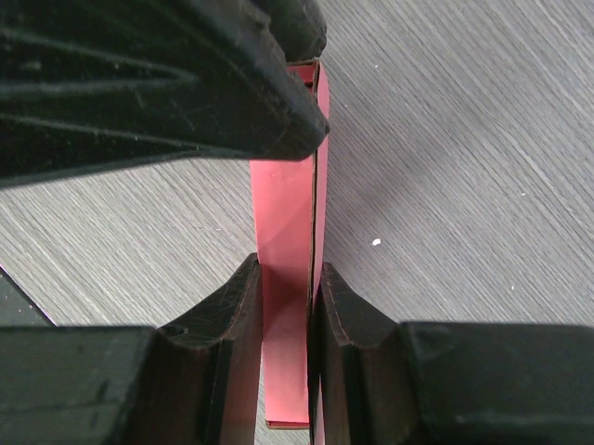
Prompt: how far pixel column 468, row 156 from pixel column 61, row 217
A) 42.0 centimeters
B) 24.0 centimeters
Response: B

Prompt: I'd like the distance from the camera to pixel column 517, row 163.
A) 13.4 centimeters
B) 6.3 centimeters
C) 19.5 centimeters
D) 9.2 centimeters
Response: C

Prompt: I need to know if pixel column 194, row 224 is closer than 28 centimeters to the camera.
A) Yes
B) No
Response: A

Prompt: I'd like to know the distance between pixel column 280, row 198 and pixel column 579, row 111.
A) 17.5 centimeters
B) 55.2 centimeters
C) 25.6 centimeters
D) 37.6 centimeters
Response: A

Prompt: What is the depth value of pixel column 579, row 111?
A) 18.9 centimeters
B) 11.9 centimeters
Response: A

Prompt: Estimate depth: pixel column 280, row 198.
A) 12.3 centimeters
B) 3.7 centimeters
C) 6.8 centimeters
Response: A

